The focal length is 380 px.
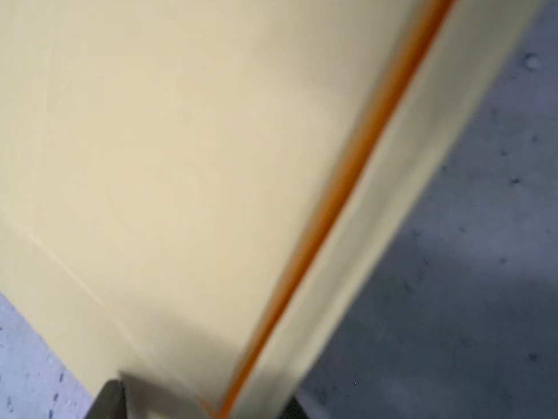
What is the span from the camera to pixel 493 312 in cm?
11.3

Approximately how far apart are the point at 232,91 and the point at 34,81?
5.3cm

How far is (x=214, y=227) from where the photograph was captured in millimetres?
67

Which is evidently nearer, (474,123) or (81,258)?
(81,258)

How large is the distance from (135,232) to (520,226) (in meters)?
0.10

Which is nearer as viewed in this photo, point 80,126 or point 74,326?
point 80,126

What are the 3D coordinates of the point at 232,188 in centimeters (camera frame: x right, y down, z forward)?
(-0.8, -0.3, 6.4)

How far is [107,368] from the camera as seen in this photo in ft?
0.33

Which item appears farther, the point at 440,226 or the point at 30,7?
the point at 440,226

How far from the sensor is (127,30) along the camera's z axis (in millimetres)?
65

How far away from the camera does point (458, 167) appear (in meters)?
0.12

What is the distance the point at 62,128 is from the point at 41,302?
2.45 inches

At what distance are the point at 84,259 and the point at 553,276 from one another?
11.2 centimetres

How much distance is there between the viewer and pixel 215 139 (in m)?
0.06

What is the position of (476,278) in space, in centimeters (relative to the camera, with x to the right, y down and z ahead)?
(4.7, 1.5, 11.4)

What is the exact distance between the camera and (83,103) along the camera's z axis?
0.07 m

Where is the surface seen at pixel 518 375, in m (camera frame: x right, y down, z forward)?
(0.054, 0.036, 0.111)

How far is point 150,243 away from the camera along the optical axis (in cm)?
7.4

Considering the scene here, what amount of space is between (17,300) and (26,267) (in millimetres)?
24

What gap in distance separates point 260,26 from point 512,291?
9.1 centimetres

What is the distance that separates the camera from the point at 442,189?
11.6 cm
